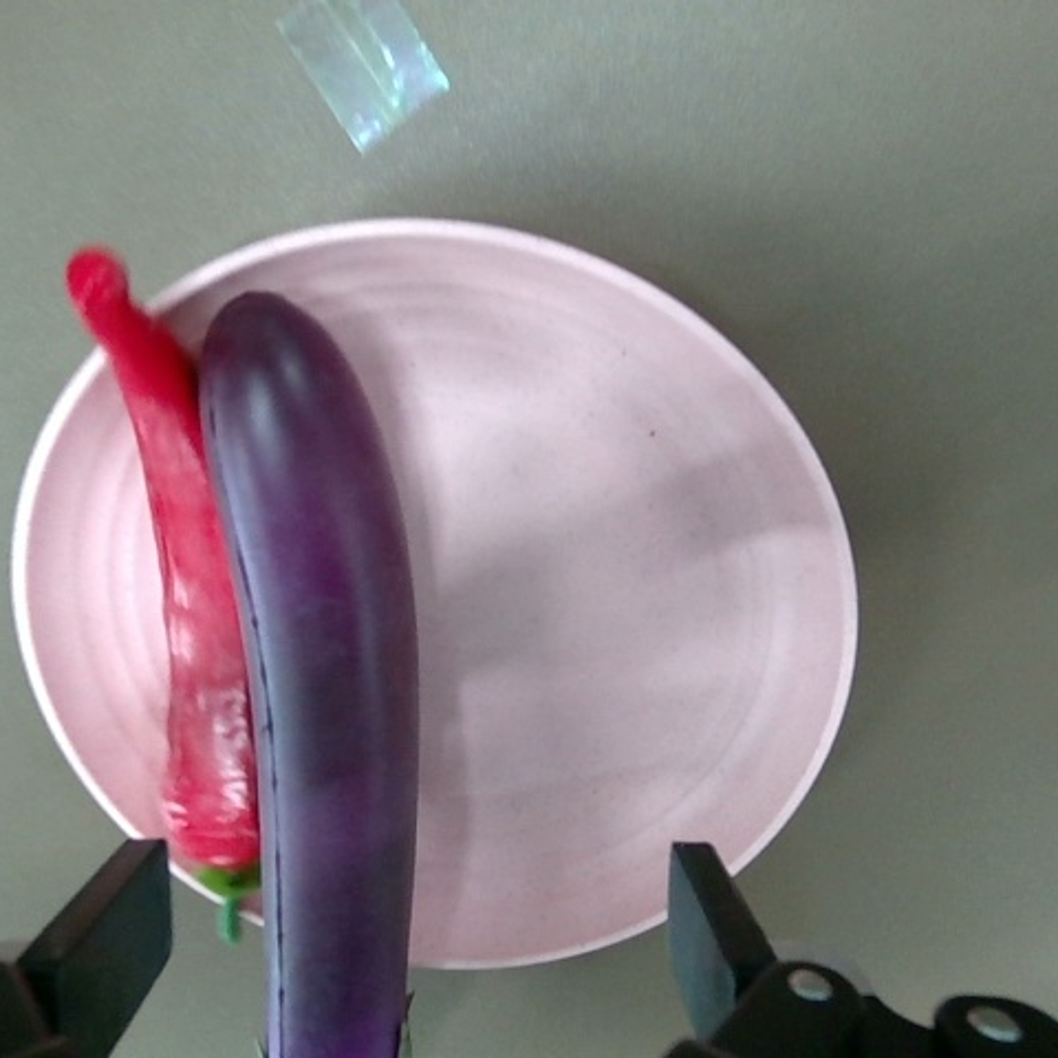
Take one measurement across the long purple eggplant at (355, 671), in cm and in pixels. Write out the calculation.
Actual size: about 3.6 cm
Opposite edges: (250, 682), (417, 665)
Apparent size = sqrt((417 - 250)^2 + (682 - 665)^2) = 168 px
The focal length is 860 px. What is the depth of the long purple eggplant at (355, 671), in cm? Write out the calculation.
Depth = focal length * actual size / apparent size = 860 * 3.6 / 168 = 18.4 cm
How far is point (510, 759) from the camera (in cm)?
23.0
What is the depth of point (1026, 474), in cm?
19.9
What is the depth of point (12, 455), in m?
0.216
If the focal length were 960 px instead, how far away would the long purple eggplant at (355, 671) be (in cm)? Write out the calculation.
Depth = focal length * actual size / apparent size = 960 * 3.6 / 168 = 20.6 cm
